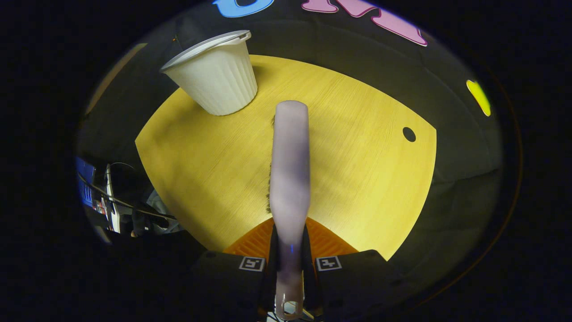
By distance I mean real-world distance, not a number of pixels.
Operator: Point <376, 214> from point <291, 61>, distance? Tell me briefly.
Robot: The 3D distance between point <376, 214> and point <291, 61> comes to 43.4 centimeters.
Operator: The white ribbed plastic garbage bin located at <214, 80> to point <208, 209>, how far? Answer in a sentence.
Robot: The straight-line distance between the white ribbed plastic garbage bin located at <214, 80> and point <208, 209> is 22.4 centimeters.
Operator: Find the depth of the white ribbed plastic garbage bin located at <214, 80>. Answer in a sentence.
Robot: The camera sees the white ribbed plastic garbage bin located at <214, 80> at a depth of 15.1 centimeters.
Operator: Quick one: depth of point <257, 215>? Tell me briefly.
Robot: Point <257, 215> sits 18.9 centimeters from the camera.
